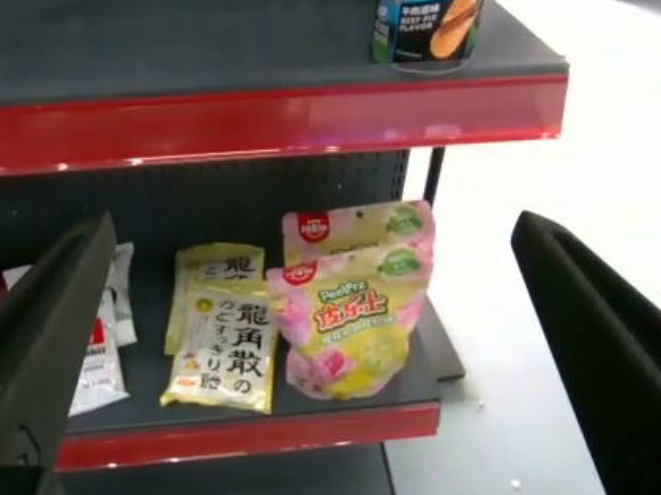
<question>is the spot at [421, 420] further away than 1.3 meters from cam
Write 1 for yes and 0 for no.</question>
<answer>0</answer>
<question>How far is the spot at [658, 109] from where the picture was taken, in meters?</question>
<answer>2.330 meters.</answer>
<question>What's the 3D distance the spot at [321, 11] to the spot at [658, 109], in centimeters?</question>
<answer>238.8 centimeters.</answer>
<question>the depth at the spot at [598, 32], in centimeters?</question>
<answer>276.5 centimeters.</answer>
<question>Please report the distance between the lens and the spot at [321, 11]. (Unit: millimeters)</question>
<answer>410 millimeters.</answer>
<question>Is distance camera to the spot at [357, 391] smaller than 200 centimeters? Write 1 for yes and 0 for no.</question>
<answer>1</answer>
